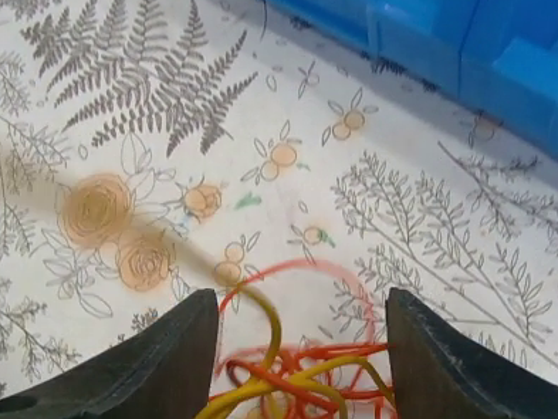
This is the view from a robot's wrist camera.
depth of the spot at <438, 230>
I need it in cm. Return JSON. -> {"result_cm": 23.1}
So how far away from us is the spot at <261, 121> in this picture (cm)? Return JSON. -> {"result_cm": 27.4}
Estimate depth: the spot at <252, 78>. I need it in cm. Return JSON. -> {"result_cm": 28.4}
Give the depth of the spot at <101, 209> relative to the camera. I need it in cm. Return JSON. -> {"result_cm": 28.2}
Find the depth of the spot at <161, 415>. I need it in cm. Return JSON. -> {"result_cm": 9.3}
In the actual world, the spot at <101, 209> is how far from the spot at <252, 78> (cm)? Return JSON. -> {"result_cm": 10.0}
